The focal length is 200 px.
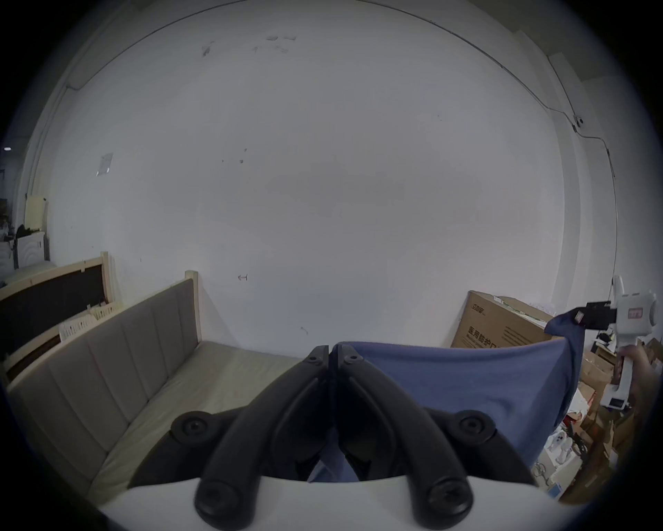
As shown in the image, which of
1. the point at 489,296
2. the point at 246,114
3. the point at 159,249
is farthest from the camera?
the point at 489,296

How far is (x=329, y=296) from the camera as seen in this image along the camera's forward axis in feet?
3.03

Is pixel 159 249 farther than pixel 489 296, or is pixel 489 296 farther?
pixel 489 296

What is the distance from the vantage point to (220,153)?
2.483 ft

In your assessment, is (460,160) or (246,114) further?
(460,160)

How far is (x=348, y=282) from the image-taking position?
0.92 m

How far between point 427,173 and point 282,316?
101.4 centimetres

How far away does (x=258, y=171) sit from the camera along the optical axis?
793 millimetres

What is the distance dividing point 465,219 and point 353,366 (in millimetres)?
1123

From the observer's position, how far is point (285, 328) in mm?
942

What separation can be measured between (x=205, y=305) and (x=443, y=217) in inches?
51.98

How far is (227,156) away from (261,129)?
206 mm

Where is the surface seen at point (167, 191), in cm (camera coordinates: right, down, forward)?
(-88.5, -40.2, 76.3)

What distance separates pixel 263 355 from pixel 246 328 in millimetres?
170

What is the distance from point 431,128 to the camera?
0.79 meters

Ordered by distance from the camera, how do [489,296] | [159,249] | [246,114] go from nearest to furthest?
[246,114]
[159,249]
[489,296]

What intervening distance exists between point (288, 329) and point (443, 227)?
94.2 centimetres

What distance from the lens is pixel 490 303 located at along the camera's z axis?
806 millimetres

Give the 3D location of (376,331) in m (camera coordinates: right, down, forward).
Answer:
(0.237, 0.342, 0.979)

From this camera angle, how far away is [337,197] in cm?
83.9

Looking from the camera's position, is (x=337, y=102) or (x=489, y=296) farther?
(x=489, y=296)

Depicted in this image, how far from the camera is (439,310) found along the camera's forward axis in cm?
98.5

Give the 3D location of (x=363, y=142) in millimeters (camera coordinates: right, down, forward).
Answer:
(149, -576, 794)
